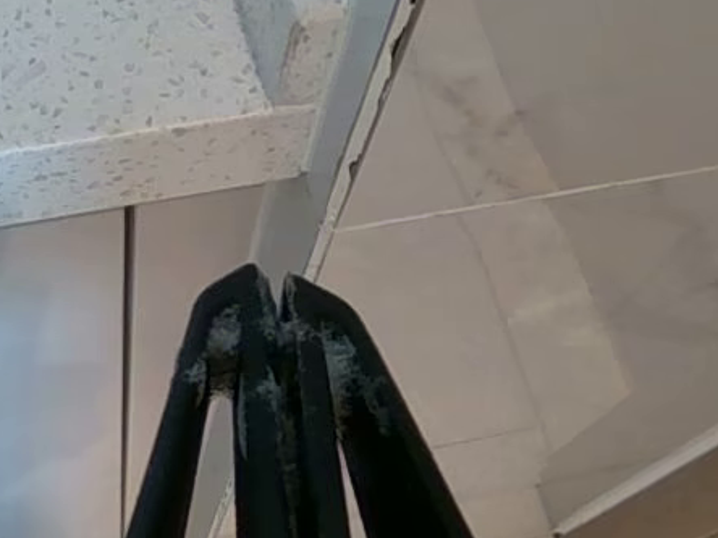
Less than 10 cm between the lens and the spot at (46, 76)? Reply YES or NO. NO.
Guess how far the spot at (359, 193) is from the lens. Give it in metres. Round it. About 0.34 m.
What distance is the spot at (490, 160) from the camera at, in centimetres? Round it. The depth is 34 cm.
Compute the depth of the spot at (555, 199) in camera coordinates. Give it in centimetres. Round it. It's 39 cm away.
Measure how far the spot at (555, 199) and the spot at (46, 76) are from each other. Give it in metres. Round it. ~0.18 m
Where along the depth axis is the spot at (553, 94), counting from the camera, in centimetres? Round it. Roughly 32 cm from the viewpoint.
